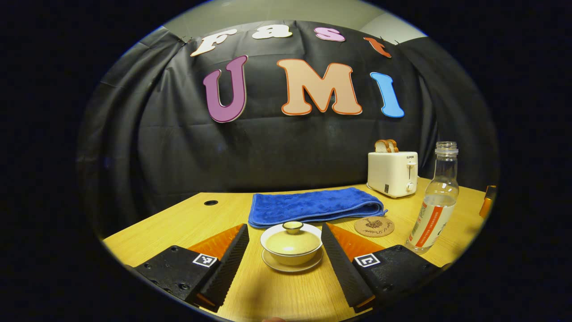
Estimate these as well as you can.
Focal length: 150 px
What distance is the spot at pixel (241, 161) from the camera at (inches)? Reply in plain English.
Relative to the camera, the spot at pixel (241, 161) sits at a depth of 22.2 in.

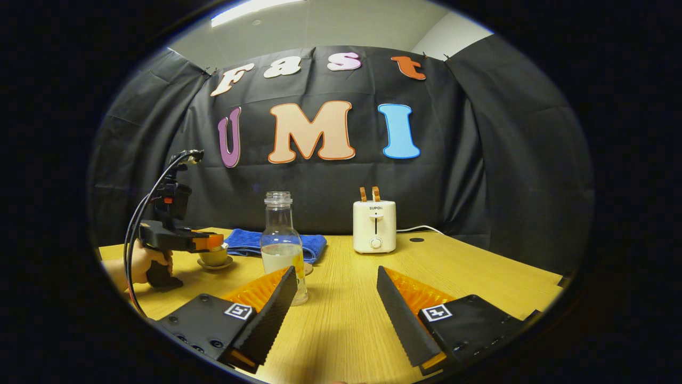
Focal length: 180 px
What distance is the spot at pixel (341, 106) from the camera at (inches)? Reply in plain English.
Relative to the camera, the spot at pixel (341, 106) sits at a depth of 25.7 in.

